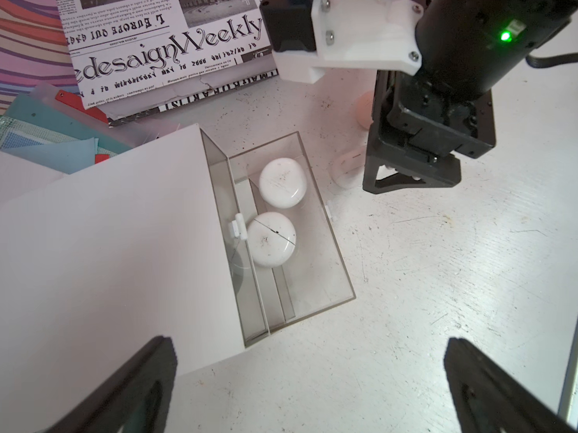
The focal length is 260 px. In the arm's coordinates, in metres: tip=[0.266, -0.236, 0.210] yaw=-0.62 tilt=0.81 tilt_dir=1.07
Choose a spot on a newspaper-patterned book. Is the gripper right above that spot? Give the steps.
Newspaper-patterned book: pixel (153, 32)
Going straight down, the gripper lands at: (344, 318)
Error right in the image: about -0.226 m
Error up in the image: about 0.319 m
Image right, in the arm's axes = (cos(yaw), sin(yaw)) = (cos(-0.62), sin(-0.62)) = (0.814, -0.581)
Image up, in the arm's axes = (-sin(yaw), cos(yaw)) = (0.581, 0.814)
Move = error right * image right + error up * image up = -0.226 * (0.814, -0.581) + 0.319 * (0.581, 0.814) = (0.001, 0.391) m
Target = tip + move = (0.266, -0.236) + (0.001, 0.391) = (0.267, 0.155) m
Distance to move = sqrt(0.001^2 + 0.391^2) = 0.391 m
Lined up (within 0.02 m)? 0.391 >= 0.02, so no
